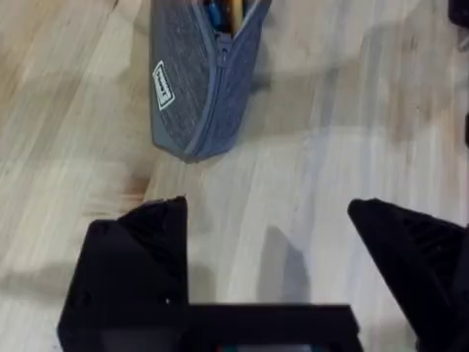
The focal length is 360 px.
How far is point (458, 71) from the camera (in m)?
0.424
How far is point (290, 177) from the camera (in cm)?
34.6
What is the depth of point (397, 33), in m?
0.425
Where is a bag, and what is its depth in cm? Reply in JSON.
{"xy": [196, 88], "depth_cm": 27.0}
